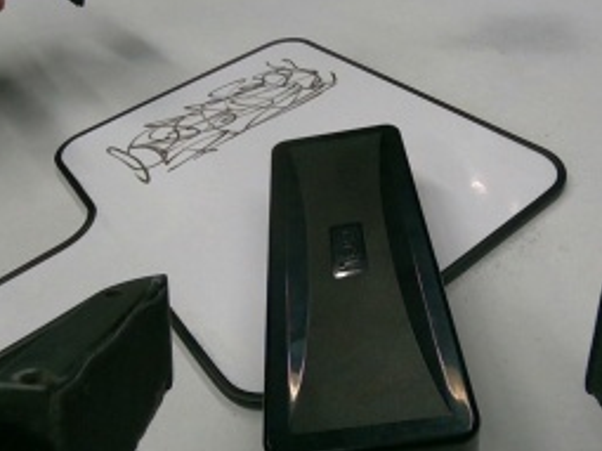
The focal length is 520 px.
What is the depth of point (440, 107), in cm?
24.6
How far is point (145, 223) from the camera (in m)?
0.220
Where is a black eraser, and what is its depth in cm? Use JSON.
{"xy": [362, 308], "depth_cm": 13.8}
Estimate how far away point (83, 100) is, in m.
0.315
